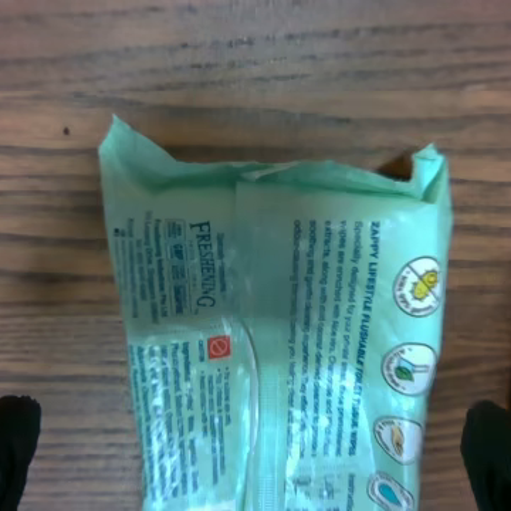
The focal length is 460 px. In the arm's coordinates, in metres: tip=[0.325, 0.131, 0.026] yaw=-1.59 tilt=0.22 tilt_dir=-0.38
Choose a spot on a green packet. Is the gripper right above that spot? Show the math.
Green packet: at (278, 257)
Going straight down, the gripper lands at: (247, 395)
Offset right in the image ~ 0.006 m
Offset up in the image ~ 0.032 m
Image right, in the arm's axes = (cos(yaw), sin(yaw)) = (cos(-1.59), sin(-1.59)) = (-0.019, -1.000)
Image up, in the arm's axes = (-sin(yaw), cos(yaw)) = (1.000, -0.019)
Move = offset right * image right + offset up * image up = 0.006 * (-0.019, -1.000) + 0.032 * (1.000, -0.019) = (0.032, -0.007) m
Goal = tip + move = (0.325, 0.131) + (0.032, -0.007) = (0.357, 0.124) m
Distance to move = sqrt(0.032**2 + (-0.007)**2) = 0.033 m
Lined up (within 0.02 m)? 0.033 >= 0.02, so no
